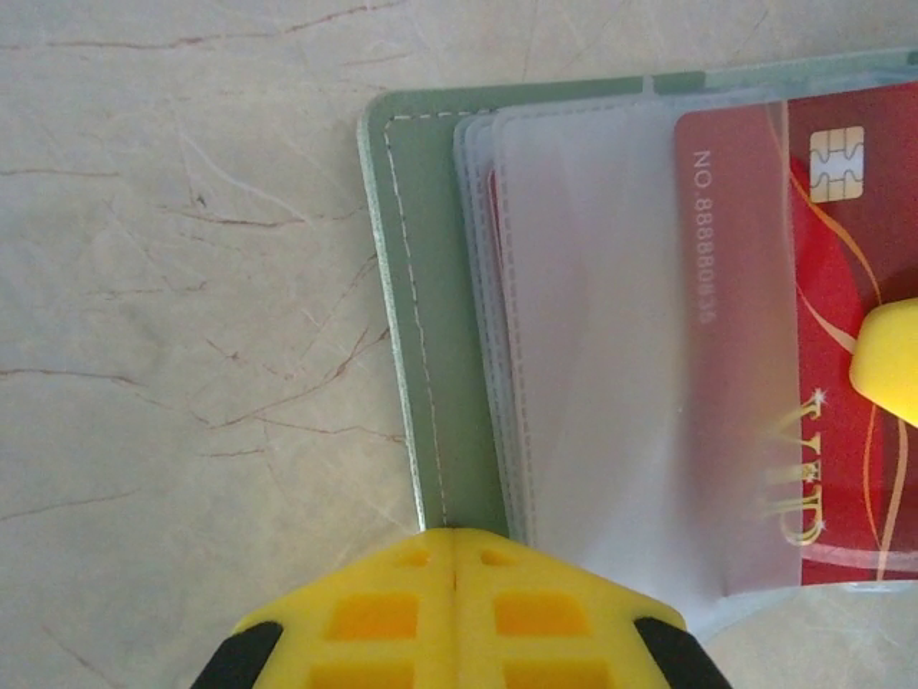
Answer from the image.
To get the tool pointing straight at the grey-green card holder located at (431, 287), which way do I go and by how much, in mm?
=> Left by 4 mm / up by 43 mm
State the gripper-frame displacement from the fingertips to the red credit card located at (846, 287). Give it in mm.
=> Right by 66 mm / up by 40 mm / forward by 21 mm
